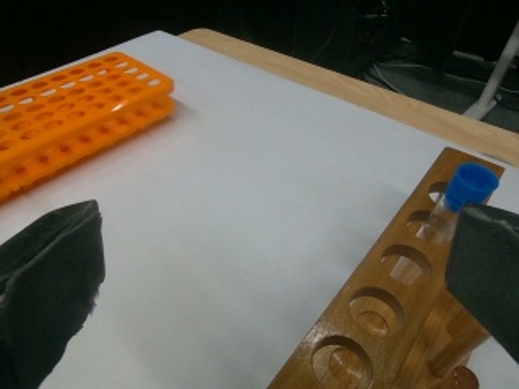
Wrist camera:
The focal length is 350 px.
Would someone who claims the glossy blue cap near column 474, row 183 lies right of the image centre be mistaken?
=> no
A card covers exactly one half of the image, left or right. Which half must it be if the orange rack near column 26, row 130 is showing?
=> right
